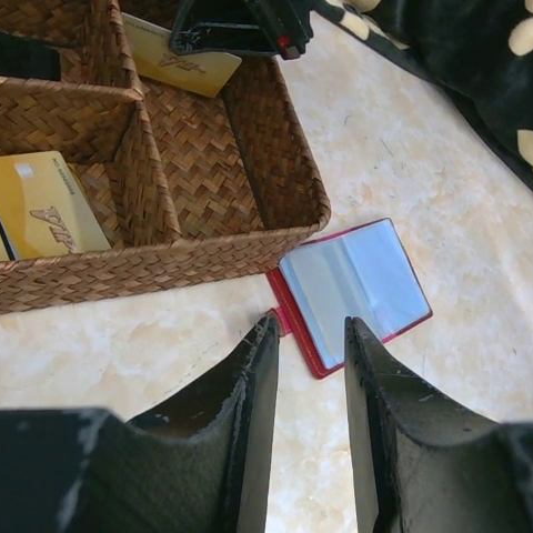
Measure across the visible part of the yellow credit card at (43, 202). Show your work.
True size ≈ 5.2 cm
Edges: (3, 224), (79, 184)
Size in pixels = √((79 - 3)² + (224 - 184)²) = 86 px
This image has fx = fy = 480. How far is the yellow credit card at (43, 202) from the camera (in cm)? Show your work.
Depth = focal length · true size / size in pixels = 480 · 5.2 / 86 = 29.0 cm
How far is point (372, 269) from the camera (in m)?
0.429
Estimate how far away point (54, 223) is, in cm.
27.9
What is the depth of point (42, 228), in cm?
27.3
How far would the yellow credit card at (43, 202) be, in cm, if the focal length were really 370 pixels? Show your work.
Depth = focal length · true size / size in pixels = 370 · 5.2 / 86 = 22.4 cm
